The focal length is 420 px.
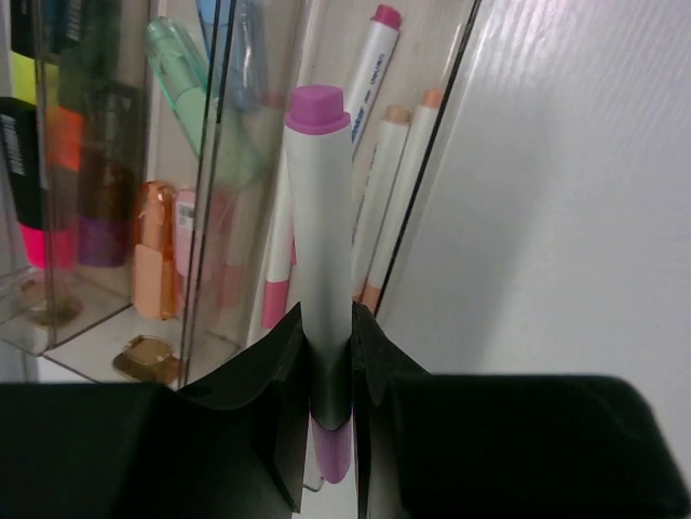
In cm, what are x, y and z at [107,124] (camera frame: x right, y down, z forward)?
(-12.8, -7.1, 22.1)

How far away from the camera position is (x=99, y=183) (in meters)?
0.232

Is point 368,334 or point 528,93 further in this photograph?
point 528,93

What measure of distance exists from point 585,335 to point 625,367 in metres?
0.023

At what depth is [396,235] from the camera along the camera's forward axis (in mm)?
206

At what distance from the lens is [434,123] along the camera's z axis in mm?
184

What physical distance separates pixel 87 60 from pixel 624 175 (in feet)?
0.843

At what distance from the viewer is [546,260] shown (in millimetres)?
190

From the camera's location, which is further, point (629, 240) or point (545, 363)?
point (545, 363)

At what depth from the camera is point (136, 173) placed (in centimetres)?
23.7

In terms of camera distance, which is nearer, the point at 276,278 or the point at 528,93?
the point at 528,93

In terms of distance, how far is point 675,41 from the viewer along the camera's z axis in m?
0.152

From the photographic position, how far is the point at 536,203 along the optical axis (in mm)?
184

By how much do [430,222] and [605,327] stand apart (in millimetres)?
93

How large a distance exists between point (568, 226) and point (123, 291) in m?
0.253

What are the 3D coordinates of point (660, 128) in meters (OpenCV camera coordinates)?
(0.120, -0.051, 0.162)

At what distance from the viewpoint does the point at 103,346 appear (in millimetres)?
235
